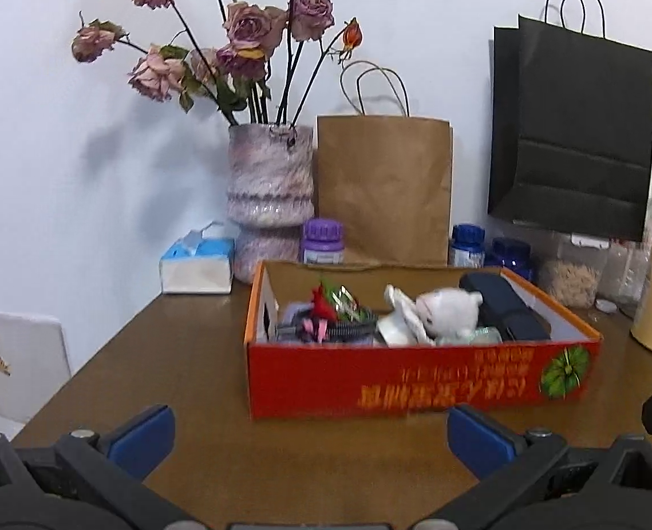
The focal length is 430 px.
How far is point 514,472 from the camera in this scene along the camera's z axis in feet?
0.241

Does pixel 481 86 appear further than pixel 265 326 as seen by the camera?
Yes

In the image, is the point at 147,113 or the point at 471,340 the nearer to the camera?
the point at 471,340

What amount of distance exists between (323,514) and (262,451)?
0.076m

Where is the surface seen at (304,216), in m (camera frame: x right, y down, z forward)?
(-0.031, -0.071, 0.619)

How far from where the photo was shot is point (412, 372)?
323 millimetres

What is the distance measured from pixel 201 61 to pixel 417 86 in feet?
1.121

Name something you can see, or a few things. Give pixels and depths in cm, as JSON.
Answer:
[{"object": "tissue pack", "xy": [198, 264], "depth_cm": 58.5}, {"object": "black paper bag", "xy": [573, 133], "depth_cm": 54.8}, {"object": "red cardboard box", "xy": [421, 382], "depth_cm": 32.8}, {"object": "white plush toy", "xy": [453, 313], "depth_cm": 38.7}, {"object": "dark folded pouch", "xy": [504, 304], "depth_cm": 40.3}, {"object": "brown paper bag", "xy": [384, 190], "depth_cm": 62.7}]

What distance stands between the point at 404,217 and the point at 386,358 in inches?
13.80

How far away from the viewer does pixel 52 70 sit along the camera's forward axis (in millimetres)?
663

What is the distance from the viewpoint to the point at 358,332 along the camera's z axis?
15.99 inches

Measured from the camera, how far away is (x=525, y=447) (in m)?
0.093

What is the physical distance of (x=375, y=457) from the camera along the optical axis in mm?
292

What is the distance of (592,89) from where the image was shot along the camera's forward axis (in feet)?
1.728

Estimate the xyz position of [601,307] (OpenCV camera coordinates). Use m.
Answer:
(0.473, 0.061, 0.620)

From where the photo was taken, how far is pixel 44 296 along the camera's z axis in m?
0.801

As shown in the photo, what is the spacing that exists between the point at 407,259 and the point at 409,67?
0.317 meters

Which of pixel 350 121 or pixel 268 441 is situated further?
pixel 350 121
